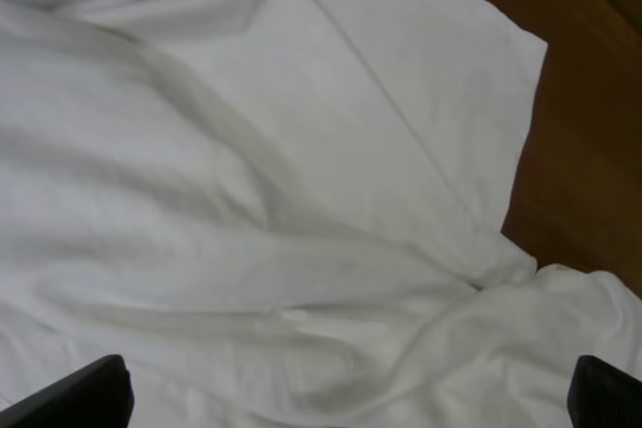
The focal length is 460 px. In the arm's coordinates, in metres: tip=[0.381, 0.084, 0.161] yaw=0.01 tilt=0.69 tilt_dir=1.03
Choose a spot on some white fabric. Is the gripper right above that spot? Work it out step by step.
White fabric: at (207, 179)
Going straight down, the gripper lands at: (228, 310)
Gap right in the image ≈ -0.016 m
Gap up in the image ≈ 0.069 m
Image right, in the arm's axes = (cos(yaw), sin(yaw)) = (cos(0.01), sin(0.01)) = (1.000, 0.010)
Image up, in the arm's axes = (-sin(yaw), cos(yaw)) = (-0.010, 1.000)
Move = gap right * image right + gap up * image up = -0.016 * (1.000, 0.010) + 0.069 * (-0.010, 1.000) = (-0.017, 0.069) m
Target = tip + move = (0.381, 0.084) + (-0.017, 0.069) = (0.364, 0.153) m
Distance to move = sqrt((-0.017)^2 + 0.069^2) = 0.071 m
Lined up (within 0.02 m)? 0.071 >= 0.02, so no
